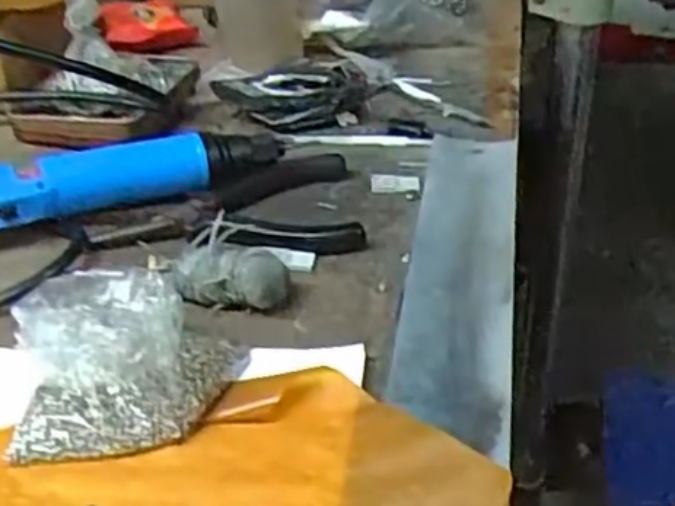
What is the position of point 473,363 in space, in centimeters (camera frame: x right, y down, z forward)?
(6.1, 5.0, 40.6)

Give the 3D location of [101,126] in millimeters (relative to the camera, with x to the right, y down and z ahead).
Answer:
(-158, -85, 619)

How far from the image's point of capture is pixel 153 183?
0.53 meters

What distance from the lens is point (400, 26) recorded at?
74.0cm

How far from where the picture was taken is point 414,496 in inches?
12.84

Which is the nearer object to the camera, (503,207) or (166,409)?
(166,409)

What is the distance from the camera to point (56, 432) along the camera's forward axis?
1.222 feet

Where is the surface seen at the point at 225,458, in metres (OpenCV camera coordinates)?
(-0.044, 0.082, 0.367)

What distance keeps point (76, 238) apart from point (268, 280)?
13.3 cm

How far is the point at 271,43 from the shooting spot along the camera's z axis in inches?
29.66

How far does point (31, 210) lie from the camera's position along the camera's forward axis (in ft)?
1.66

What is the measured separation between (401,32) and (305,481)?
0.48 m

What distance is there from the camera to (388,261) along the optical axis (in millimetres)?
483

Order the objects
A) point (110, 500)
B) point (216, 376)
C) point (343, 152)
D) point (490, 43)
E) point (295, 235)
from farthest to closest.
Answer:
point (490, 43) > point (343, 152) > point (295, 235) > point (216, 376) > point (110, 500)

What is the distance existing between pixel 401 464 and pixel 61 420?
0.458 ft

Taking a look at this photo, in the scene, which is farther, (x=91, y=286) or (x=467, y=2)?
(x=467, y=2)

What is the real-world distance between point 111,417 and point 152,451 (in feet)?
0.07

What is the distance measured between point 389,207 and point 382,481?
22.9cm

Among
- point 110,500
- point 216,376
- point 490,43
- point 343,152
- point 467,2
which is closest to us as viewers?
point 110,500

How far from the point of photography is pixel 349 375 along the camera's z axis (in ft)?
1.30

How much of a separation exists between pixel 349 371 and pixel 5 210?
22.3cm

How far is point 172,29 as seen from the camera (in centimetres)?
76.9

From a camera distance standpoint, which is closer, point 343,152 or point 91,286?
point 91,286
